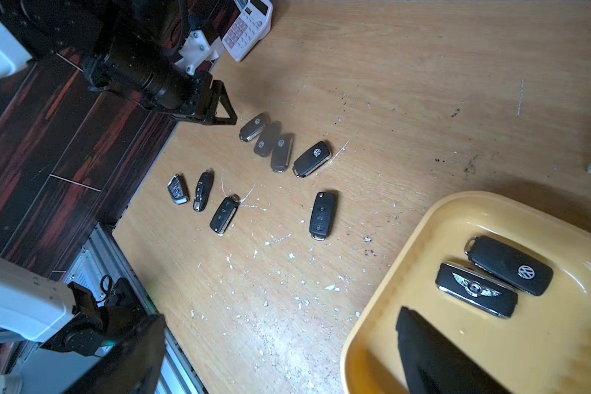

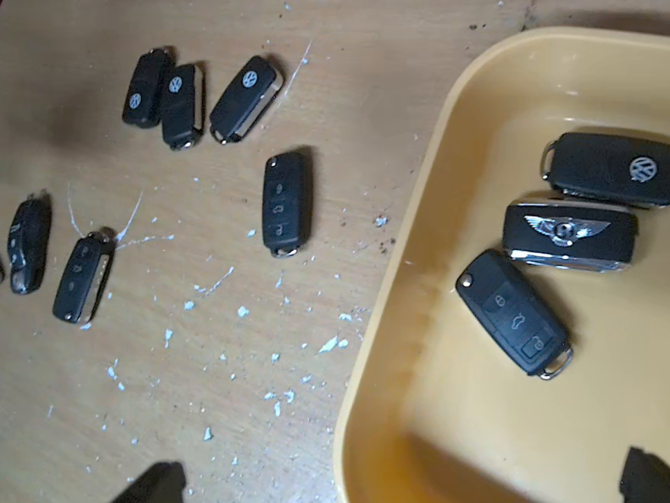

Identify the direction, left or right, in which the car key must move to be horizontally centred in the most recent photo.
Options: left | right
left
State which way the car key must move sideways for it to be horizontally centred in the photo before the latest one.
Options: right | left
left
